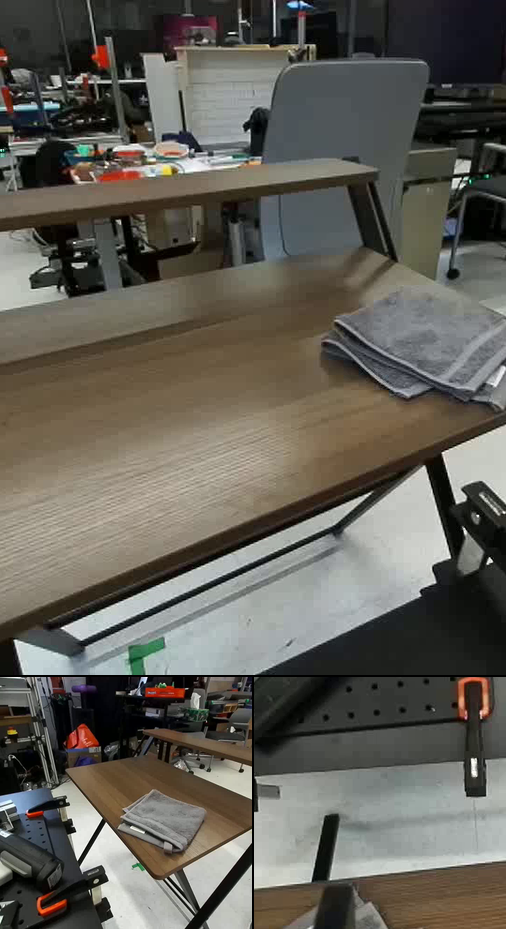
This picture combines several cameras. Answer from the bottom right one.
Next, the distance between the point at x=329, y=866 and the point at x=482, y=783. [millimeters]
about 587 mm
How far off is the point at x=482, y=783 from whoever took this picture (millimeters)?
about 610 mm
Determine whether the point at x=479, y=844 is located at a distance greater than 700 mm from the camera.
yes
